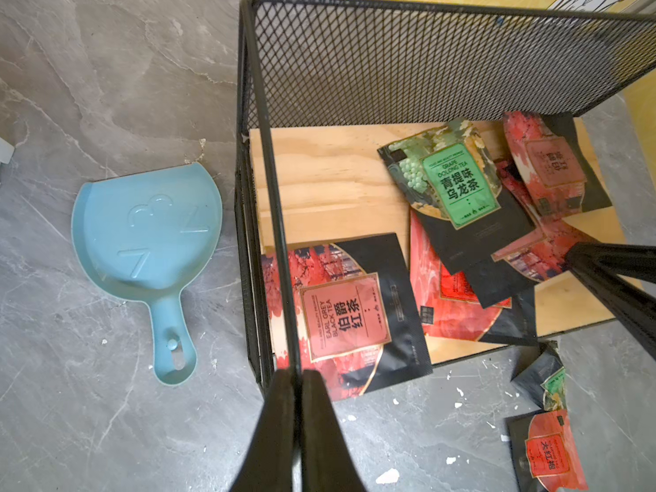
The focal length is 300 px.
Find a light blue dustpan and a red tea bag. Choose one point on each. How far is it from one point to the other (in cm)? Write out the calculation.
Light blue dustpan: at (145, 224), depth ≈ 31.7 cm
Red tea bag: at (531, 251), depth ≈ 19.1 cm
Offset in the image plane ≈ 31.0 cm
Depth offset = 31.7 - 19.1 = 12.6 cm
Distance = √(offset in the image plane² + depth offset²) = √(31.0² + 12.6²) = 33.5 cm
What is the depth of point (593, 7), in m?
0.553
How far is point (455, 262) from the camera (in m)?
0.180
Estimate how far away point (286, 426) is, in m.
0.070
